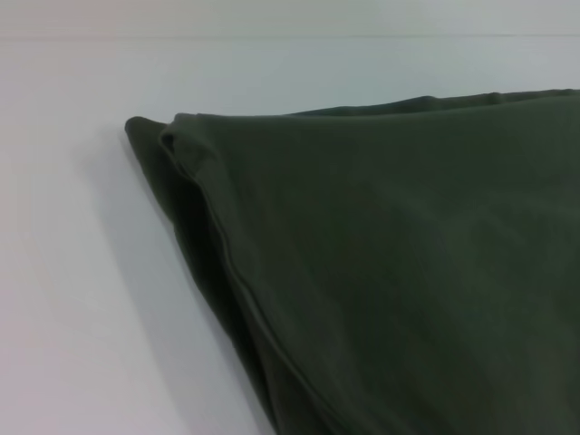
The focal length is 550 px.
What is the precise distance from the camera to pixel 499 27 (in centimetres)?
50.9

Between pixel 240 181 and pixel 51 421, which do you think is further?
pixel 240 181

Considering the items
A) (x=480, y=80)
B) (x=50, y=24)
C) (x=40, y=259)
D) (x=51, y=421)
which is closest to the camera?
(x=51, y=421)

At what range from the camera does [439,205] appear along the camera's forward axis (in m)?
0.28

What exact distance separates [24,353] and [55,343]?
1.0 centimetres

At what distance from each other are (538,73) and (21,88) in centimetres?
39.8

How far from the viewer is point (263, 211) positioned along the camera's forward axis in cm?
26.1

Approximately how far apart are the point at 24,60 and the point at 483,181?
25.7 cm

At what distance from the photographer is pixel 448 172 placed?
1.001 ft

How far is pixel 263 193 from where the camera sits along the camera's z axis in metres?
0.27

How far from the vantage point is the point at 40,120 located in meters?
0.27

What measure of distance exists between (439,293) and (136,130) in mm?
167

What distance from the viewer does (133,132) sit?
0.908 ft

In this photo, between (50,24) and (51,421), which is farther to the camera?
(50,24)

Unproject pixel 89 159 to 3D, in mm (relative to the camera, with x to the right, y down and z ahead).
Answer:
(-92, -30, 264)

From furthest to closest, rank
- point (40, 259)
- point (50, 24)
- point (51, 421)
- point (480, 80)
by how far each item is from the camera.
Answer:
point (480, 80) → point (50, 24) → point (40, 259) → point (51, 421)

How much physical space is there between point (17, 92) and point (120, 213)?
0.09 meters

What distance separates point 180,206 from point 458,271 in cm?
13.4

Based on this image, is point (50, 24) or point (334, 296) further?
point (50, 24)

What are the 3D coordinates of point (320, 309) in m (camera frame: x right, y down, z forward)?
(0.016, 0.038, 0.237)

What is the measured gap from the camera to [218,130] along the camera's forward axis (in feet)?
0.94

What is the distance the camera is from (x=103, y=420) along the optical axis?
0.19 metres

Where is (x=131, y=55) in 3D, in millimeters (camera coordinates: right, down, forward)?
(-89, -97, 326)
